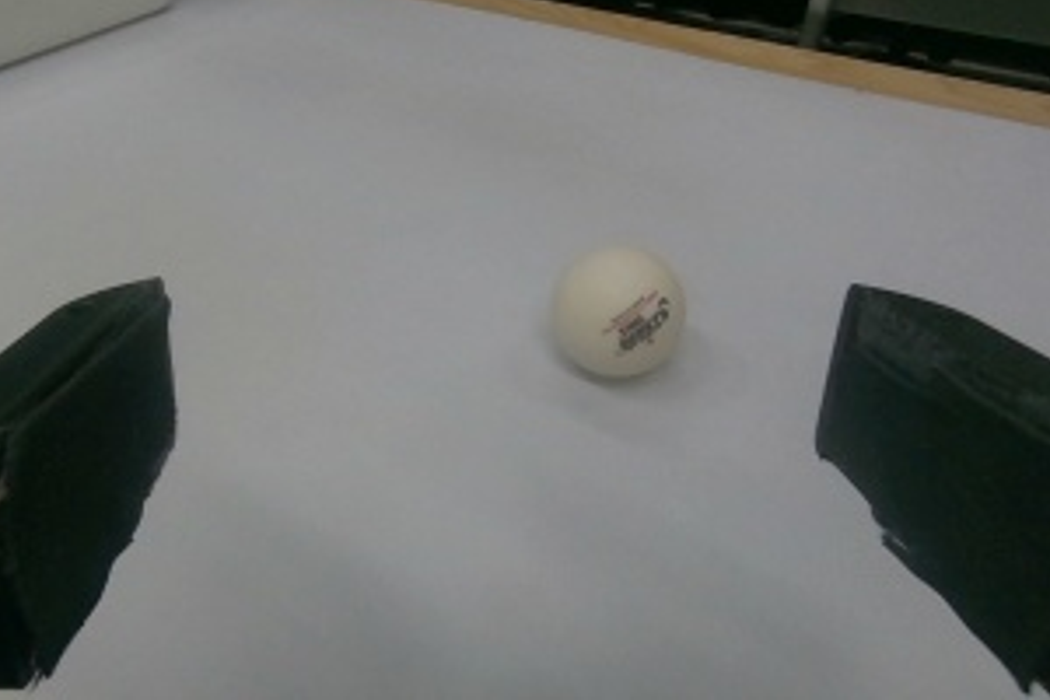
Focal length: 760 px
Tell me the width of the ball at (621,313) in the real world.
A. 38 mm
B. 68 mm
Answer: A.
